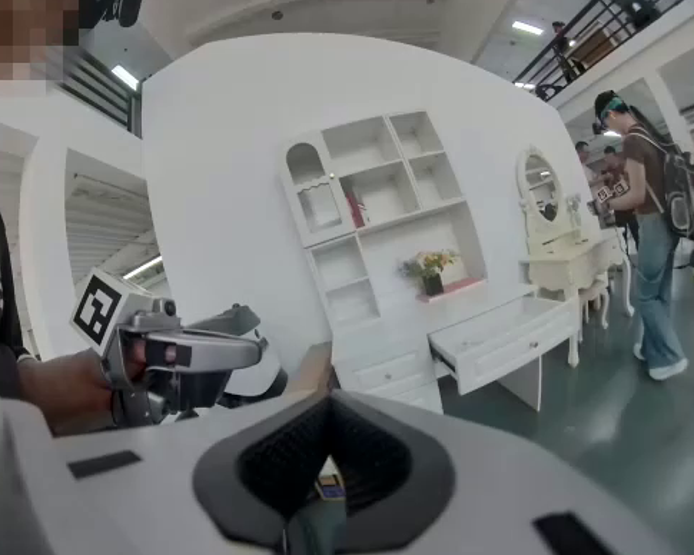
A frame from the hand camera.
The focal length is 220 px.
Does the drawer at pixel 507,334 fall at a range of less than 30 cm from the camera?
no

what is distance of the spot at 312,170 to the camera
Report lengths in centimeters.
121.2 cm or so.

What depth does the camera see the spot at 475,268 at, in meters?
The spot at 475,268 sits about 1.297 m away.

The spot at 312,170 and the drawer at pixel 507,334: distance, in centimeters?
Close to 124.8 cm.

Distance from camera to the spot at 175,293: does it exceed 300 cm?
no

